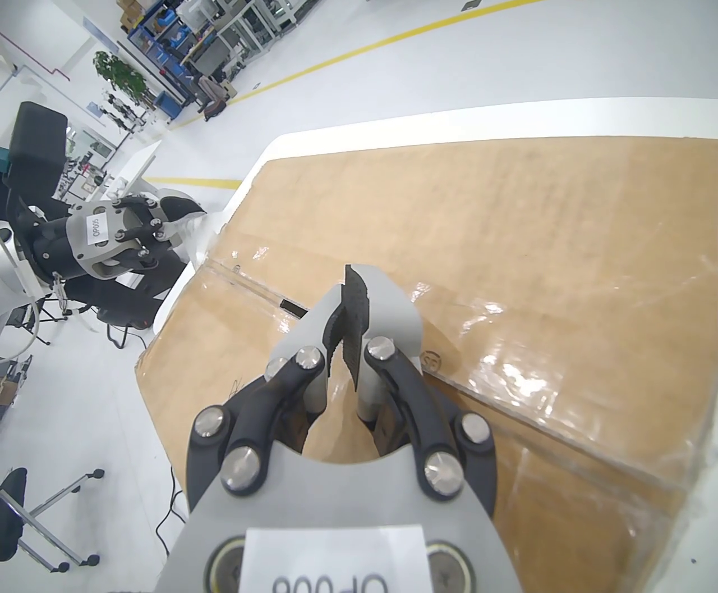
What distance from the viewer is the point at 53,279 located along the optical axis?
244 mm

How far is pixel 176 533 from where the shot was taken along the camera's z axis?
107.0cm

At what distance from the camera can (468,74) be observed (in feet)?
4.420

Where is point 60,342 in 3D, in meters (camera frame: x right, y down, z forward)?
(-3.510, 0.674, 3.066)

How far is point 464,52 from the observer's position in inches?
56.54

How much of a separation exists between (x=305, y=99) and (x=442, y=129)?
2.391 m

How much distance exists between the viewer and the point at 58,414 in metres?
2.264

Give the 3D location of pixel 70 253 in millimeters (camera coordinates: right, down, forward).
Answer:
(-262, -32, 239)

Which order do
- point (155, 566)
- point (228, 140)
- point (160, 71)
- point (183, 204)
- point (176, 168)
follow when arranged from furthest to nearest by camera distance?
point (160, 71)
point (176, 168)
point (228, 140)
point (155, 566)
point (183, 204)

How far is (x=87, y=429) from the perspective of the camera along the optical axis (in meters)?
1.865

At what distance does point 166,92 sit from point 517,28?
19.668 feet

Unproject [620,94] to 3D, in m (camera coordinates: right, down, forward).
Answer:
(1.014, -0.721, 0.874)

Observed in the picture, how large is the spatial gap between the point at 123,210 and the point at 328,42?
3.313m

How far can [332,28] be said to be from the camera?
2684 mm

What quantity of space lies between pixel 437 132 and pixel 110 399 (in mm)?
2572

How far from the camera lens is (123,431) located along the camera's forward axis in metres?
1.602

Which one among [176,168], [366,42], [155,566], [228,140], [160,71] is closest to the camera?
[155,566]

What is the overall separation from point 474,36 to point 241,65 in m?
3.979

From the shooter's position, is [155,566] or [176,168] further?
[176,168]

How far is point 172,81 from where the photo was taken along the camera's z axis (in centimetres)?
451.1

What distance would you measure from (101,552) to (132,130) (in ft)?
22.925

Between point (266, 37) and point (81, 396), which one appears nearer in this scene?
point (81, 396)
